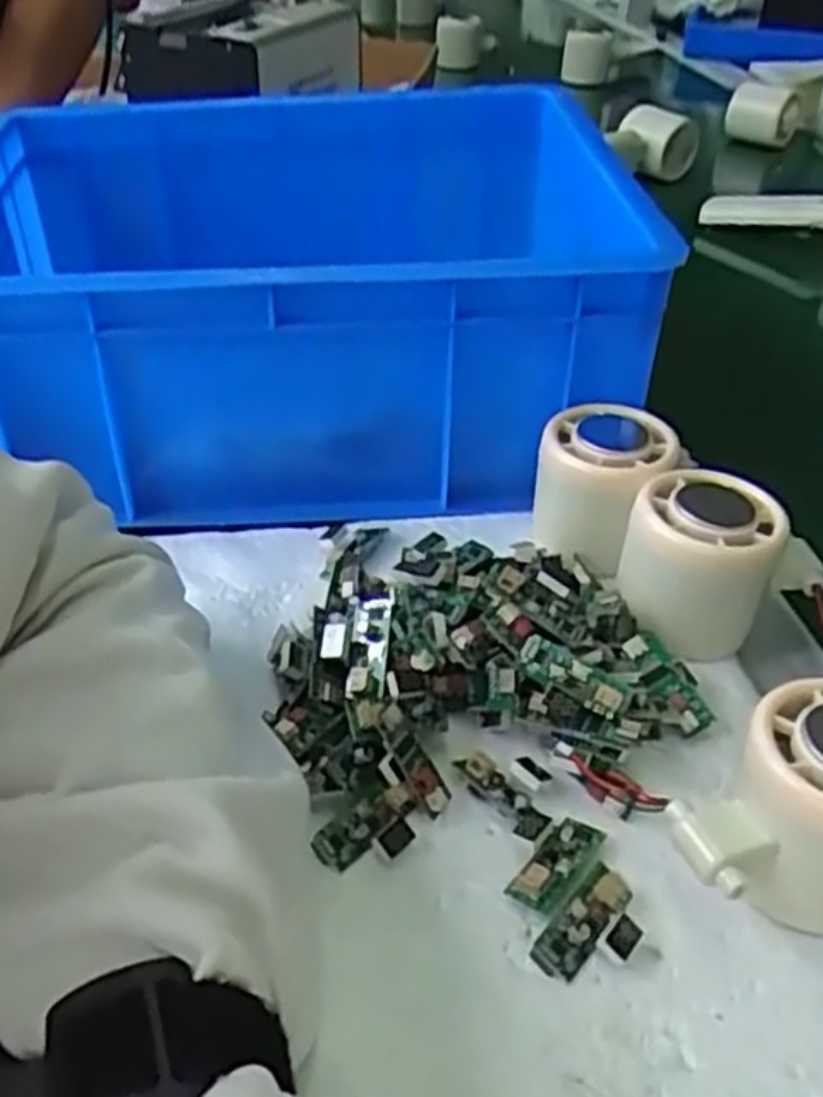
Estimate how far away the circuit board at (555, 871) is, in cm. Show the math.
Endpoints: (585, 824), (527, 907)
Real size ≈ 3.1 cm
Size in pixels = sqrt((585 - 527)^2 + (907 - 824)^2) = 101 px
Focal length ≈ 1000 px
Distance from the camera = focal length * real size / size in pixels = 1000 * 3.1 / 101 = 30.7 cm
